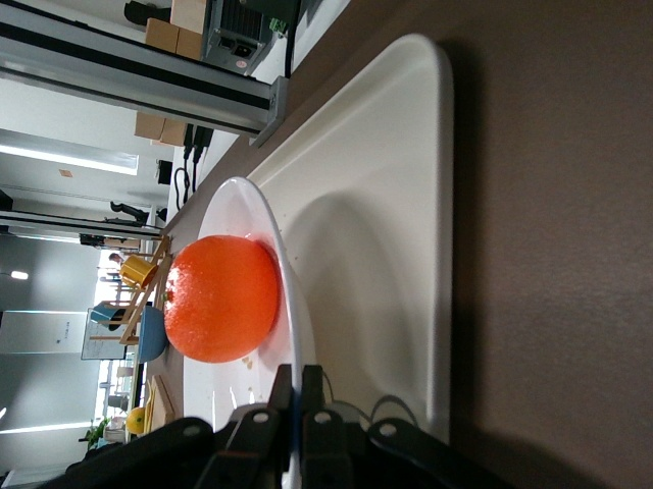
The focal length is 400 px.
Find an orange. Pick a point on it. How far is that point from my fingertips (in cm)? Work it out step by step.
Where the fingertips would meet: at (303, 389), depth ≈ 16.4 cm
Orange: at (220, 308), depth ≈ 19.5 cm
Forward = object depth - fingertip depth = 19.5 - 16.4 = 3.1 cm
Right of the fingertips ≈ -4.3 cm
Down from the fingertips ≈ -2.9 cm
Distance = √(forward² + right² + down²) = √(3.1² + (-4.3)² + (-2.9)²) = 6.0 cm
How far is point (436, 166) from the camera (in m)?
0.15
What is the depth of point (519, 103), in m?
0.13
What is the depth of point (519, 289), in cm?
11.9
